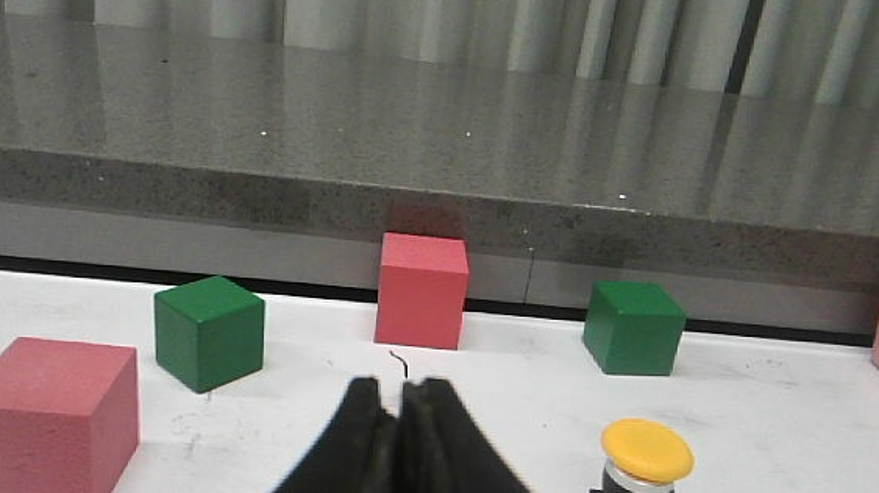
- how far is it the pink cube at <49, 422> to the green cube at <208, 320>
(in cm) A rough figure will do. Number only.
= 12
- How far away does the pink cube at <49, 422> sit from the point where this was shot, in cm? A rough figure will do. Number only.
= 33
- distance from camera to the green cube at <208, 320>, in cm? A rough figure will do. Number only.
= 44
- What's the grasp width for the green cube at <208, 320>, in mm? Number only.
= 64
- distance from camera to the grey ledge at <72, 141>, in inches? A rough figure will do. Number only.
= 23
